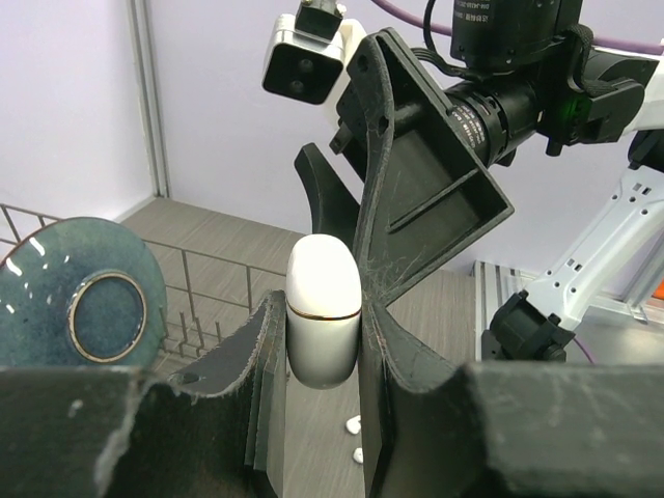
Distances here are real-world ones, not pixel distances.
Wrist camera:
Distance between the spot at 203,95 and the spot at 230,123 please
Around 75 millimetres
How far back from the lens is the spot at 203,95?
Around 814 millimetres
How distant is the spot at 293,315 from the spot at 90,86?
Around 787 millimetres
